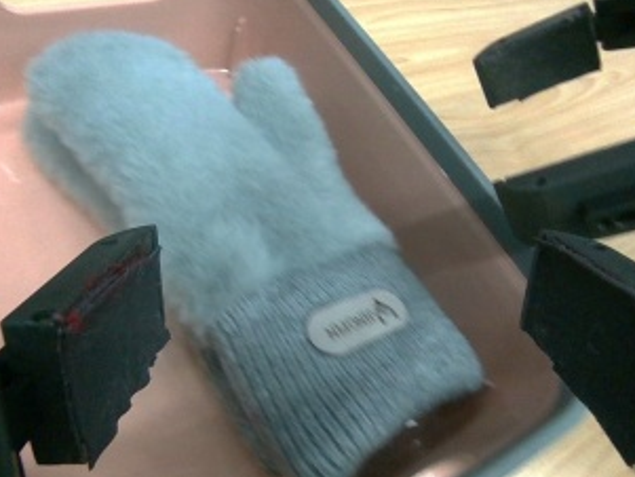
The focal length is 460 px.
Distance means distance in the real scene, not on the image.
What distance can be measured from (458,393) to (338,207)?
0.078m

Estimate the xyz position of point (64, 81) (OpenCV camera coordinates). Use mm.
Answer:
(-102, -63, 179)

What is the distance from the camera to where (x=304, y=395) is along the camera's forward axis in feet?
0.432

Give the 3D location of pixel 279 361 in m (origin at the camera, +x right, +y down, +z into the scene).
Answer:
(-0.011, 0.037, 0.136)

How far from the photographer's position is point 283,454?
5.05 inches

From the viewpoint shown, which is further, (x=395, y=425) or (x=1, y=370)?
(x=395, y=425)

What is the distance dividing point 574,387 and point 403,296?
0.078 m

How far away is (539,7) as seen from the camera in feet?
1.482

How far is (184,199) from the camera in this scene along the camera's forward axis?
6.41 inches

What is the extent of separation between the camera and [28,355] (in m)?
0.061

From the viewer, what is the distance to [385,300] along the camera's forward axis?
155 mm

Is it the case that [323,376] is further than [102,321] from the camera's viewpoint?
Yes

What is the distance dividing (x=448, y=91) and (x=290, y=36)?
15.4cm

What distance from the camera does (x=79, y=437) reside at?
0.065 meters

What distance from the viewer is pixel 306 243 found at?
0.163 metres

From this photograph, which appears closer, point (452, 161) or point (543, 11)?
point (452, 161)

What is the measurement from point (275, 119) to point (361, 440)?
0.424 feet

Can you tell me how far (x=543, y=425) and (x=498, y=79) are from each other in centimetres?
12.4

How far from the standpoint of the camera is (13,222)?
206 millimetres

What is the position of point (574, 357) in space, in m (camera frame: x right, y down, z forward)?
(0.046, 0.021, 0.083)

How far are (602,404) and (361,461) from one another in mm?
70

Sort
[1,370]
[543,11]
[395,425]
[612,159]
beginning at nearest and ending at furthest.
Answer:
[1,370]
[612,159]
[395,425]
[543,11]

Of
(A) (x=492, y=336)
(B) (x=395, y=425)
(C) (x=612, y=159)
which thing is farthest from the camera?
(A) (x=492, y=336)
